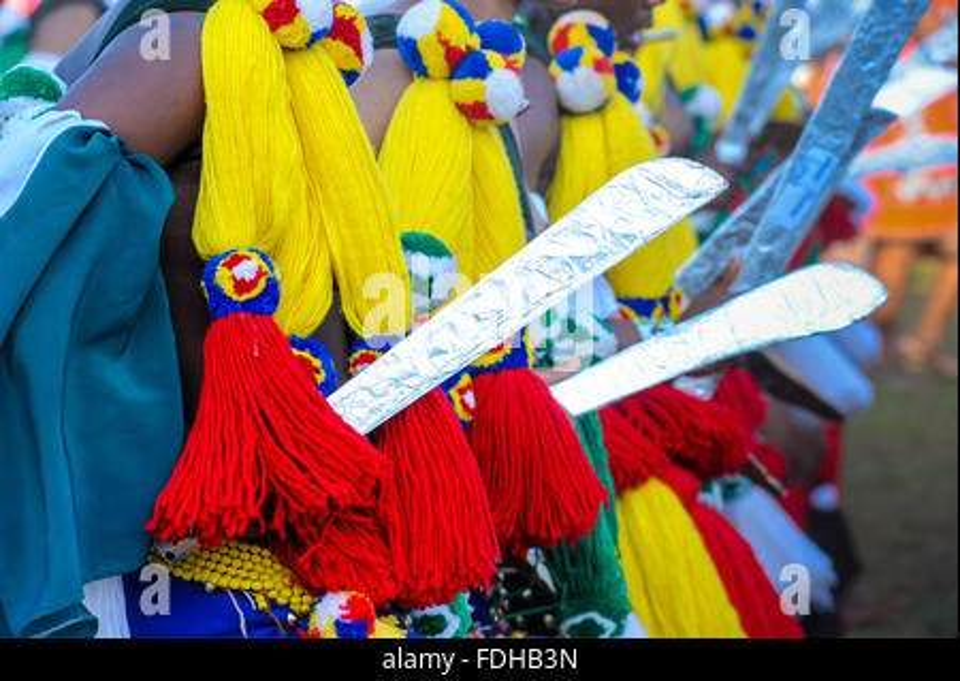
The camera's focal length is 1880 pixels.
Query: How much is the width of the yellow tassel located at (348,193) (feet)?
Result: 0.2
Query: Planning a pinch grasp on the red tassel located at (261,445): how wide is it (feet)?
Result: 0.5
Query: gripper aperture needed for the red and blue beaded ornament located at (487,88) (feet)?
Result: 0.2
